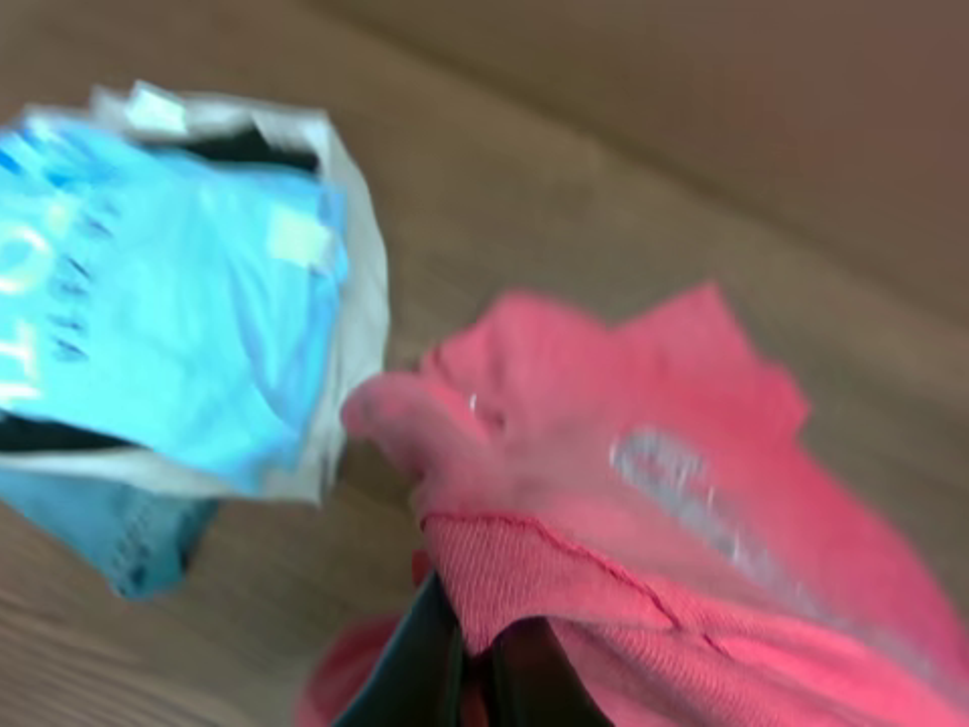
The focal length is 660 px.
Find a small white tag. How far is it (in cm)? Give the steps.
Location: (303, 239)
Opposite edges: (268, 228), (333, 249)
Apparent size = sqrt((333 - 268)^2 + (249 - 228)^2) = 68 px
Real size ≈ 3.9 cm
Depth = focal length * real size / apparent size = 660 * 3.9 / 68 = 37.9 cm
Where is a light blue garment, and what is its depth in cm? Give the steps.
Location: (128, 271)
Opposite edges: (76, 427), (157, 152)
Apparent size = sqrt((157 - 76)^2 + (427 - 152)^2) = 287 px
Real size ≈ 16.8 cm
Depth = focal length * real size / apparent size = 660 * 16.8 / 287 = 38.6 cm
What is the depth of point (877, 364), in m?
0.569
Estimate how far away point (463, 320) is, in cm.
53.0
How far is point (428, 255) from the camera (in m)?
0.543
